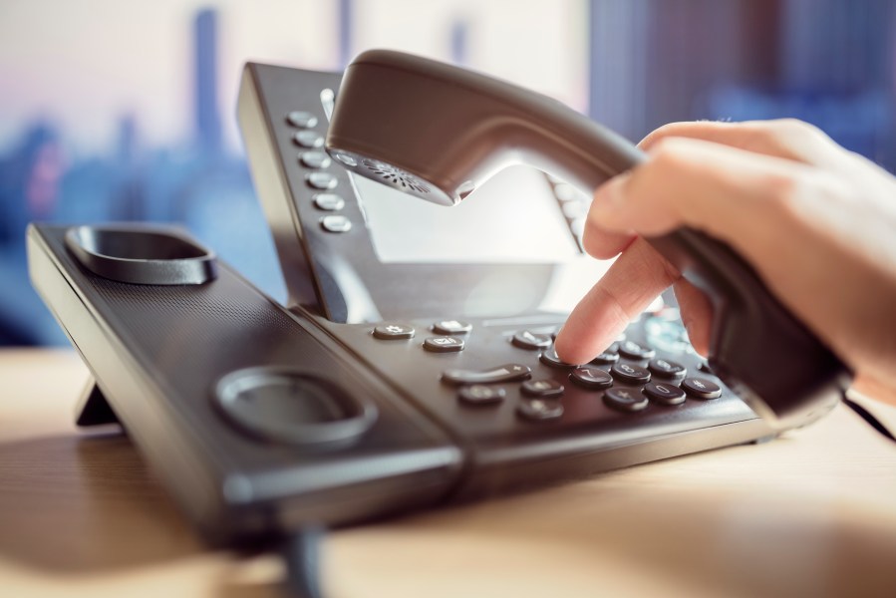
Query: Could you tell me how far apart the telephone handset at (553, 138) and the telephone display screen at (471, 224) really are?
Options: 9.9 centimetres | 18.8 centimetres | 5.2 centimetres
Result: 9.9 centimetres
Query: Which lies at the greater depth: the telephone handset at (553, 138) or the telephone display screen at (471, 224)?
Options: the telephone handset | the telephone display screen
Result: the telephone display screen
